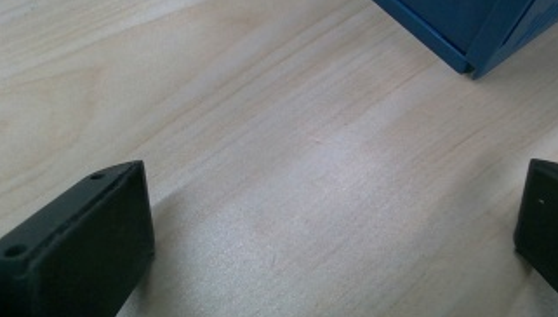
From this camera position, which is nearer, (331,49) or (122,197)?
(122,197)

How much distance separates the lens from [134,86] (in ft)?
0.41

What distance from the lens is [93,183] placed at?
0.08 metres

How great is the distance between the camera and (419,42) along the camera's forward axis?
129mm

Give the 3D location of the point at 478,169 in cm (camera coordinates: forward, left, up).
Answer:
(10.8, -5.9, -0.3)

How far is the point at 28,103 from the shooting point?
0.411 ft

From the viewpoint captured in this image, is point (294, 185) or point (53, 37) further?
point (53, 37)

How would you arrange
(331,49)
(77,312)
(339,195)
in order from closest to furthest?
(77,312) < (339,195) < (331,49)

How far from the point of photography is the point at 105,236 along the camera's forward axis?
2.81 inches

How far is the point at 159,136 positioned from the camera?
0.387 ft

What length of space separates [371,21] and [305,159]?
60 millimetres

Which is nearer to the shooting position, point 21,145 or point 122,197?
point 122,197

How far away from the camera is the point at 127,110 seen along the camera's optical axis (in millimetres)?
122

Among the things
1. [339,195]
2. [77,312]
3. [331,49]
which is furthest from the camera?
[331,49]

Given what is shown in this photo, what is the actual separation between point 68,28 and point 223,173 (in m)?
0.08

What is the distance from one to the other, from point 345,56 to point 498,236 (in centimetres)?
7.3

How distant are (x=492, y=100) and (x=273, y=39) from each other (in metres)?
0.08

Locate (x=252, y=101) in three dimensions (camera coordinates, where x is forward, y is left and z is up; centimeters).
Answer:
(12.2, 0.8, 1.8)

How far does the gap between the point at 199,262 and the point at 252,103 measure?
5.1 cm

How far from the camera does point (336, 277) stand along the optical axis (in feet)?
0.32

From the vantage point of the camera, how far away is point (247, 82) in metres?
0.12

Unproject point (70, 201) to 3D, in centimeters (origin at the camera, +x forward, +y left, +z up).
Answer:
(7.0, 3.8, -0.8)

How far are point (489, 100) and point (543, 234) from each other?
0.06m
